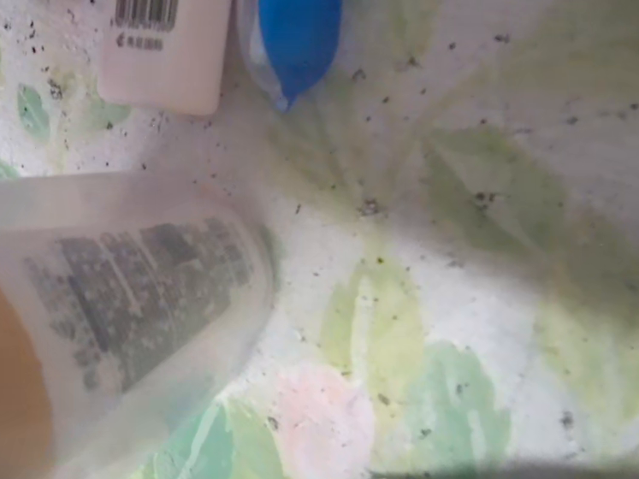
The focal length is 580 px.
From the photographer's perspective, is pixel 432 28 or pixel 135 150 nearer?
pixel 432 28

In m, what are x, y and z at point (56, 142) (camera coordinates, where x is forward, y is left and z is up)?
(0.198, 0.096, 0.034)

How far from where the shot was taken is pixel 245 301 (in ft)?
0.546

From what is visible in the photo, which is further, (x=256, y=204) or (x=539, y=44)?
(x=256, y=204)

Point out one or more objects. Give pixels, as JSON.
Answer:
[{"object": "orange-capped inner bottle", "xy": [26, 324]}, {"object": "clear cup", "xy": [115, 305]}]

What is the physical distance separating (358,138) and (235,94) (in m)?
0.038

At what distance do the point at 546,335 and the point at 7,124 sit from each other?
0.613 feet

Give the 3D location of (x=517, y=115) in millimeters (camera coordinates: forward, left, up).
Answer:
(159, -42, 26)

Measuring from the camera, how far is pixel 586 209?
6.26 inches

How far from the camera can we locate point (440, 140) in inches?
6.48

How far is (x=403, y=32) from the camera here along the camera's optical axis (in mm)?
163

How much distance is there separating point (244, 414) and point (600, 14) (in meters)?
0.133

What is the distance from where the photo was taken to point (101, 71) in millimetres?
159

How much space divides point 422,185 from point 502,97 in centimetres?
2.5

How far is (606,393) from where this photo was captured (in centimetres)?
16.4

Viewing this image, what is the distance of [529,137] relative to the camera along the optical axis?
0.523ft

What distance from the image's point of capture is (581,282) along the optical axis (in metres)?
0.162
